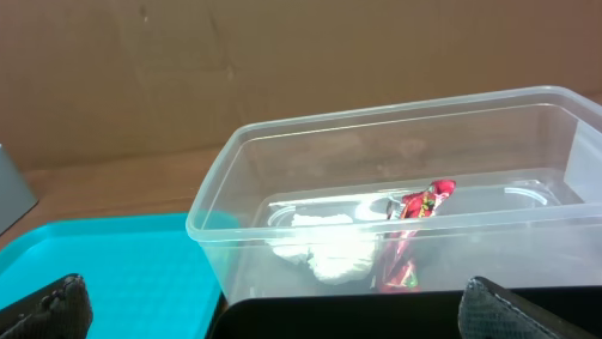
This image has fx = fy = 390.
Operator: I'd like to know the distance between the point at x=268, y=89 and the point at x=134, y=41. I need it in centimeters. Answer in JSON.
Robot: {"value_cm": 21.8}
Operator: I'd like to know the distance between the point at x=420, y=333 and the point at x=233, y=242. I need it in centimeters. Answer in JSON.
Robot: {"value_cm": 14.2}
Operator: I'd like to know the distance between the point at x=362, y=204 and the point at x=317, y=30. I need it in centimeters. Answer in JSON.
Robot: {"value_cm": 27.0}
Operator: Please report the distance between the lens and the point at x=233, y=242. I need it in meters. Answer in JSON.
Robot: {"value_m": 0.256}
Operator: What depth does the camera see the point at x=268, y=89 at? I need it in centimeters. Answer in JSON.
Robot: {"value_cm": 59.9}
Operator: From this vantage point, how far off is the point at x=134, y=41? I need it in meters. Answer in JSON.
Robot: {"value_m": 0.568}
